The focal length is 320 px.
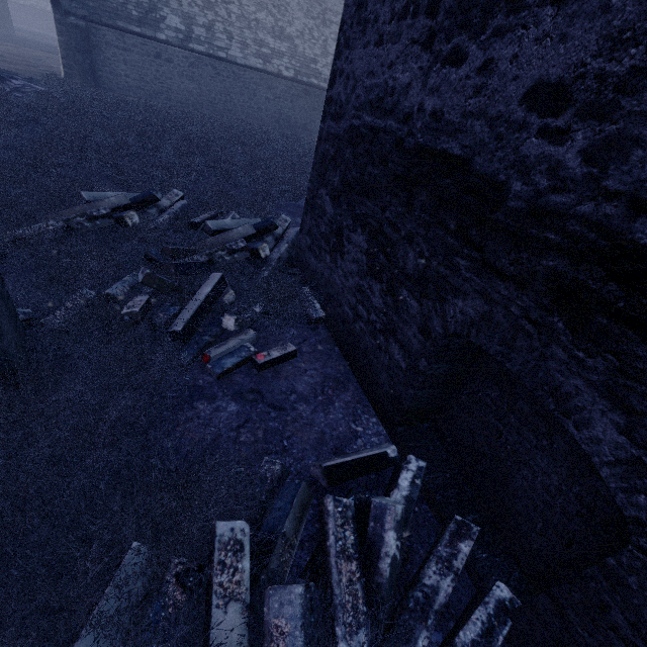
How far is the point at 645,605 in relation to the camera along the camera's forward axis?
4.71ft

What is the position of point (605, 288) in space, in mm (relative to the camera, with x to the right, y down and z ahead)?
(1317, -163, 1513)

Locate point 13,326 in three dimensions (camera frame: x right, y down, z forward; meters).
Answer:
(-2.36, 0.02, 2.46)

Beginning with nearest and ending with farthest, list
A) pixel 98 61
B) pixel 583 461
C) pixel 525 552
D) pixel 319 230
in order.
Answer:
pixel 583 461, pixel 525 552, pixel 319 230, pixel 98 61

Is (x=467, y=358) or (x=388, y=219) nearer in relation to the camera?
(x=467, y=358)

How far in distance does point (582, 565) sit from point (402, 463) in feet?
4.17

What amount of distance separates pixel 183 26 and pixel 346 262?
21.8 metres

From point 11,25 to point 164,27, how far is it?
3248 cm

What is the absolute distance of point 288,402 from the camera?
129 inches

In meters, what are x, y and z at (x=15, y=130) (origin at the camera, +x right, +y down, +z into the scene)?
(-7.24, -4.53, 7.61)

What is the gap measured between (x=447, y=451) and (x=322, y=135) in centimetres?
414

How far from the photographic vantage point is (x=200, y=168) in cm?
827

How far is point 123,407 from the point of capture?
2.62 meters

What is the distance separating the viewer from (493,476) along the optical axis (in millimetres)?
2561

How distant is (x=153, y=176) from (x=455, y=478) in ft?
27.2

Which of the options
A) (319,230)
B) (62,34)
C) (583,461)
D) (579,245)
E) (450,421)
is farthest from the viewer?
(62,34)

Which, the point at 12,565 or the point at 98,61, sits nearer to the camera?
the point at 12,565

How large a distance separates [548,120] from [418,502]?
2.81 m

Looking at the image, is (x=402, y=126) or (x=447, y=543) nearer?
(x=447, y=543)

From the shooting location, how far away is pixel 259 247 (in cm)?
468

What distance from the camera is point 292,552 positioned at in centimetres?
204

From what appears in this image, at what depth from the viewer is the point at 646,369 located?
1.39 metres

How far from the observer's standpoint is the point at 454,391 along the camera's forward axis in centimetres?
293
